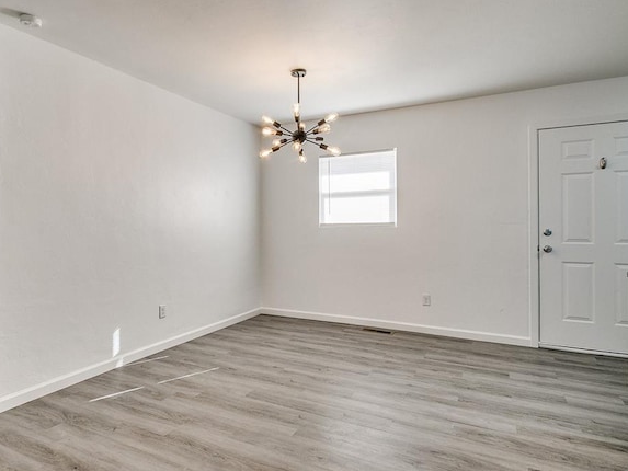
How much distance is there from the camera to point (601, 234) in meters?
3.60

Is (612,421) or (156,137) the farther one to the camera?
(156,137)

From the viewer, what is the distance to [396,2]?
7.37 feet

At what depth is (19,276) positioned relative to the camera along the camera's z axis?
2.58 metres

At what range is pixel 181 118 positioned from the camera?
3.93m

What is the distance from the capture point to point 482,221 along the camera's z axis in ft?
13.3

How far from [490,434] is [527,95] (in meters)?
3.22

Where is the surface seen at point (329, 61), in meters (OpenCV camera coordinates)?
(0.12, -1.43, 3.06)

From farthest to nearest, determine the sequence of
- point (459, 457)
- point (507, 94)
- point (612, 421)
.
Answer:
point (507, 94) → point (612, 421) → point (459, 457)

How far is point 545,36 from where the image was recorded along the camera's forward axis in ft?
8.87

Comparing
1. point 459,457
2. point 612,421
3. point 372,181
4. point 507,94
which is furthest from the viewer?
point 372,181

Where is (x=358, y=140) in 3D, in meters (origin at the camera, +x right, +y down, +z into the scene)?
(0.55, -1.17, 4.64)

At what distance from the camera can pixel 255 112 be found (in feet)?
14.7

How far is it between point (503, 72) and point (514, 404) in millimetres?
2722

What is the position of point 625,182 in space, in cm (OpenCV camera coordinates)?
(285, -49, 351)

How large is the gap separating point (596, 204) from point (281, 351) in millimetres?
3327

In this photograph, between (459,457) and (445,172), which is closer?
(459,457)

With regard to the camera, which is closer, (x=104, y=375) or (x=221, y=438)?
(x=221, y=438)

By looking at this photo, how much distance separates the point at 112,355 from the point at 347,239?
2802 mm

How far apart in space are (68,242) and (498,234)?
3983 millimetres

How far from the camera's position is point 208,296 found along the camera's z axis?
14.3 ft

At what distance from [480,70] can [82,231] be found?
3619mm

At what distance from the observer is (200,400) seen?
2.69 meters
